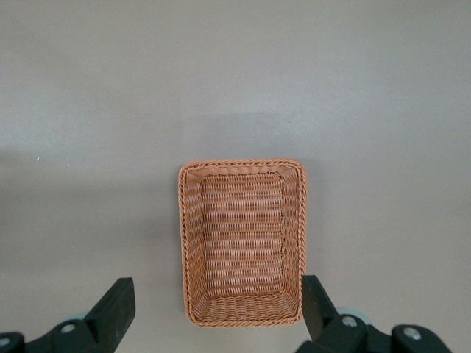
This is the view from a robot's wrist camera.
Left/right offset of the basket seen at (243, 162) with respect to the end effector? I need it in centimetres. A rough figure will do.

Looks like 3 cm to the right.

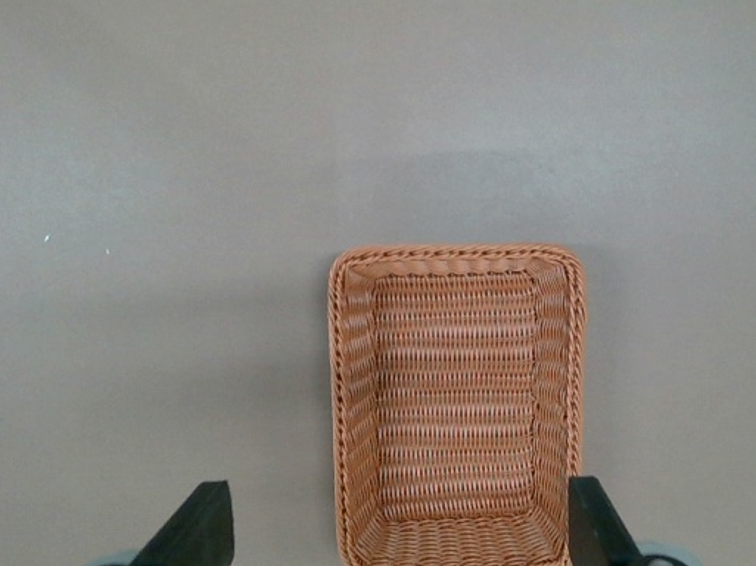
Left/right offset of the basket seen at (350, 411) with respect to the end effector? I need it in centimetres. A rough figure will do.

Looks like 7 cm to the left.

